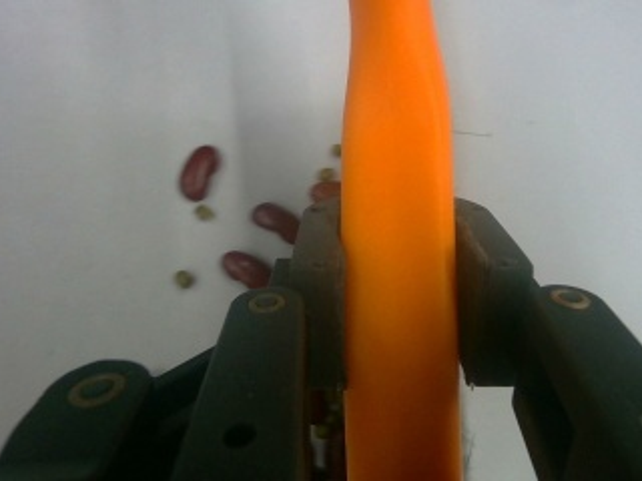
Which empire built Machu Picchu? The Inca Empire built Machu Picchu.
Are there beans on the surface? Yes, there are.
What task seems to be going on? A robot gripper is holding an orange tool, apparently to move or sort the beans on the white surface.
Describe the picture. A dark gripper holds a long orange object above a white surface scattered with dark red beans and small greenish ones.
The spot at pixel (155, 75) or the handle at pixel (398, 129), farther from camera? The spot at pixel (155, 75).
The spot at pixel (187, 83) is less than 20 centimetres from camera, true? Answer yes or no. Yes.
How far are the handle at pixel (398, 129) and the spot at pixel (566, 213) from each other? 13.0 centimetres.
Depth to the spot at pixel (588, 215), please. 17.4 centimetres.
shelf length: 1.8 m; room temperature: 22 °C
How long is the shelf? 1.8 m
